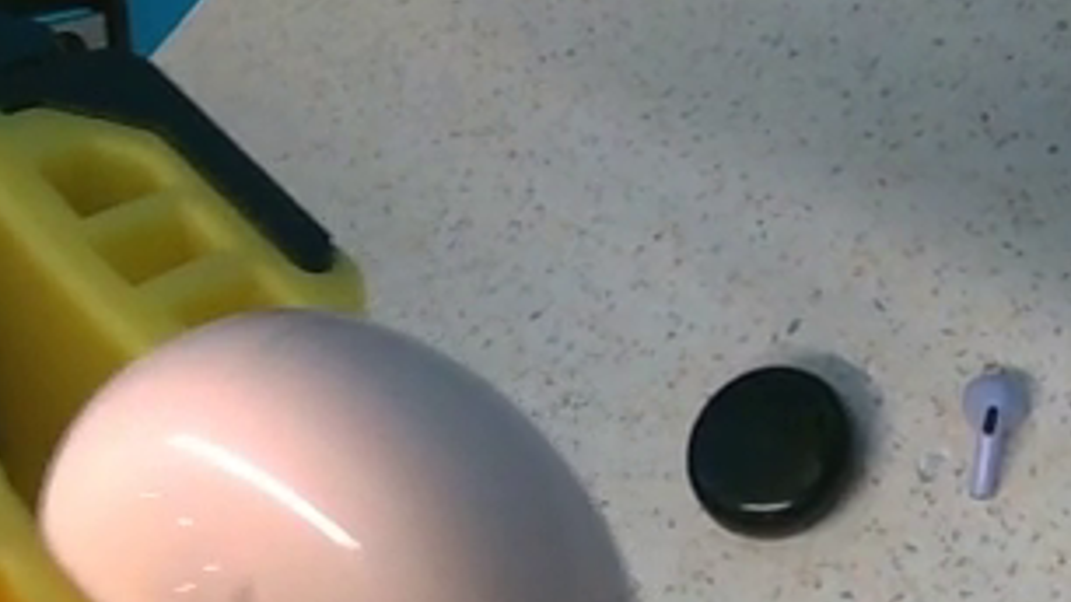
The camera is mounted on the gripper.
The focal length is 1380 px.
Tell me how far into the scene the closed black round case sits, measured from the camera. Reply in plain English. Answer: Its depth is about 0.37 metres.
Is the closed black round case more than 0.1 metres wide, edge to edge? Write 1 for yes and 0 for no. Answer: 0
